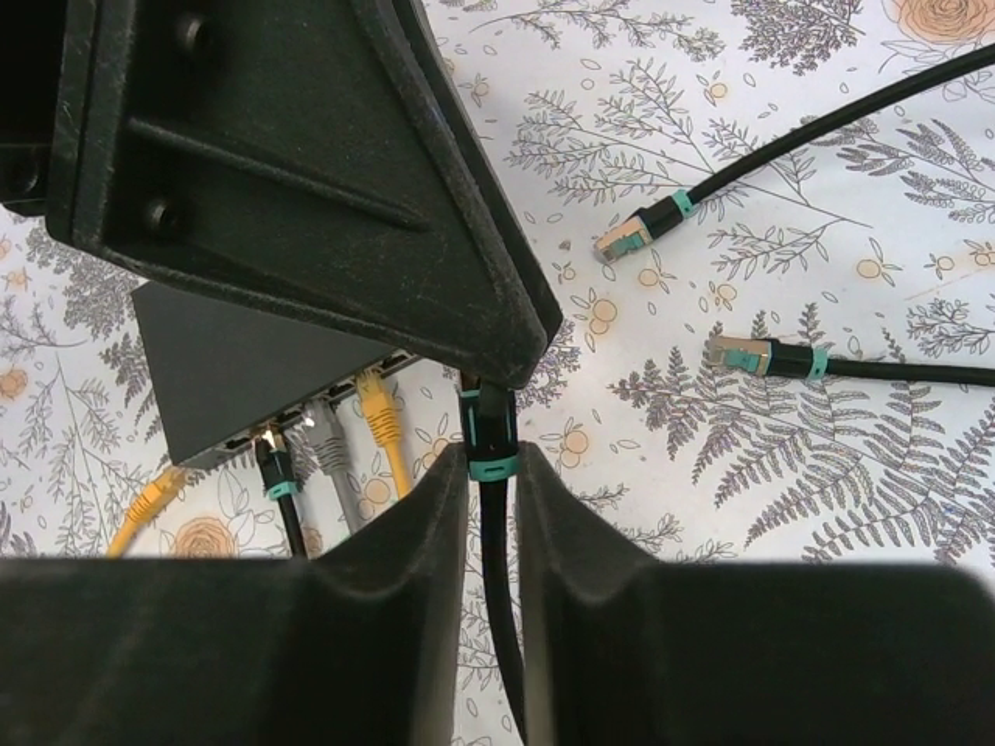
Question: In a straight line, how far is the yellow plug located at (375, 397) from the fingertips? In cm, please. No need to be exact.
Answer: About 14 cm.

